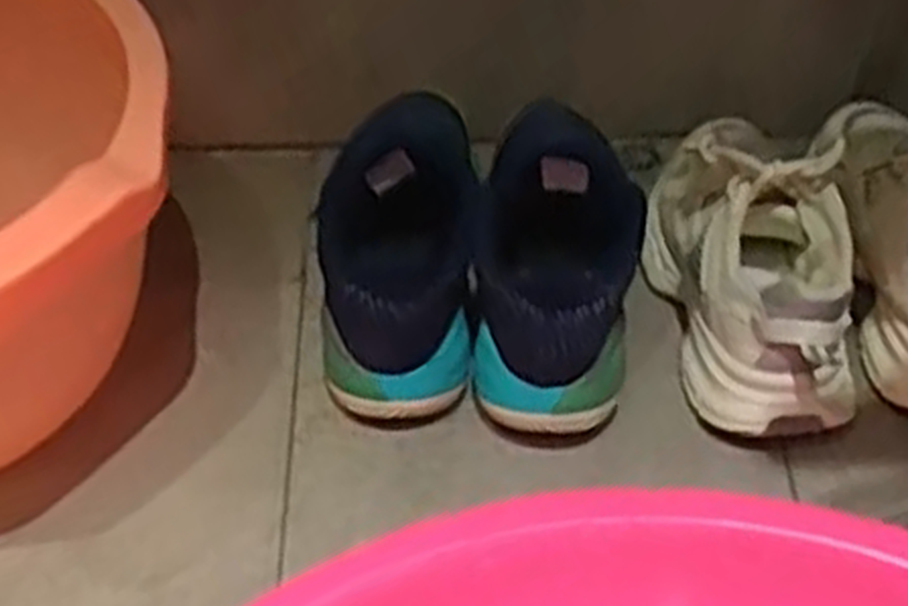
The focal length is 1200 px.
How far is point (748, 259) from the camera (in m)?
0.699
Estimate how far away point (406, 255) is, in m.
0.721
